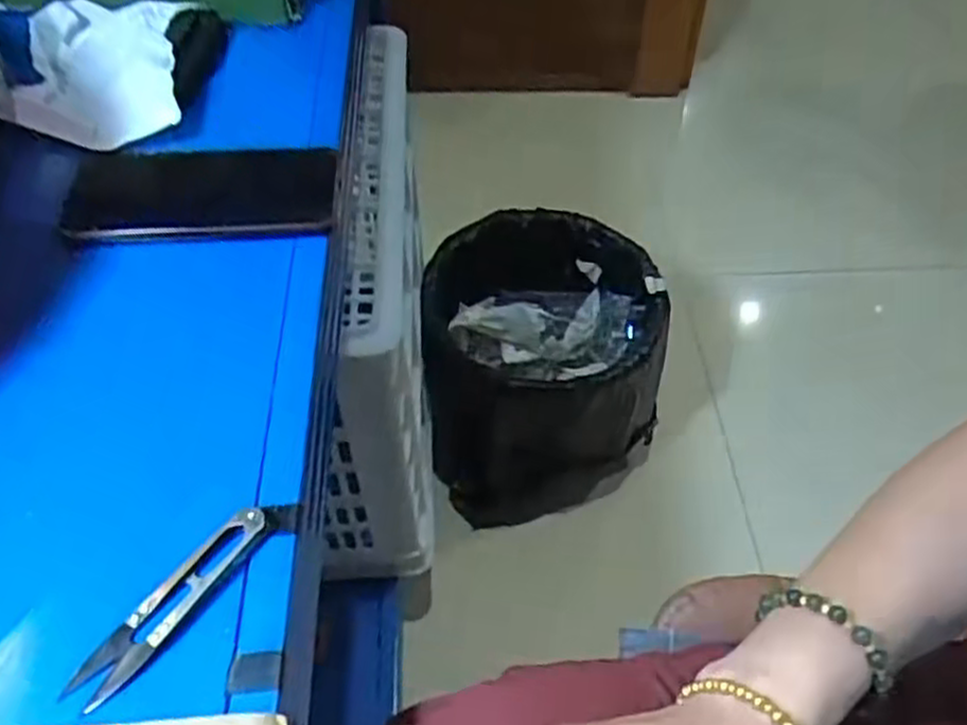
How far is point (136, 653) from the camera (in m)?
0.345
